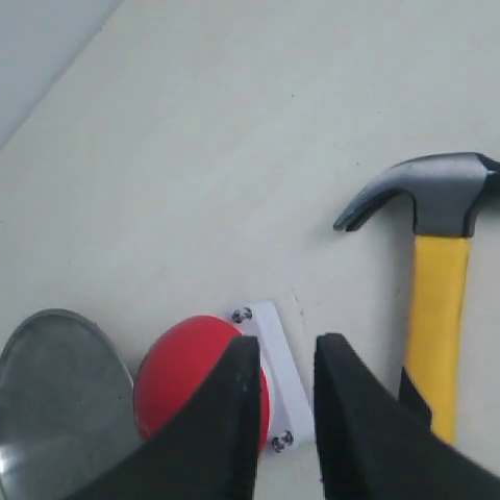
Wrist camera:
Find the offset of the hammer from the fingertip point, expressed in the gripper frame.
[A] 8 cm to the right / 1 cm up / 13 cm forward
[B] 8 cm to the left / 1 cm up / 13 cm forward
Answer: A
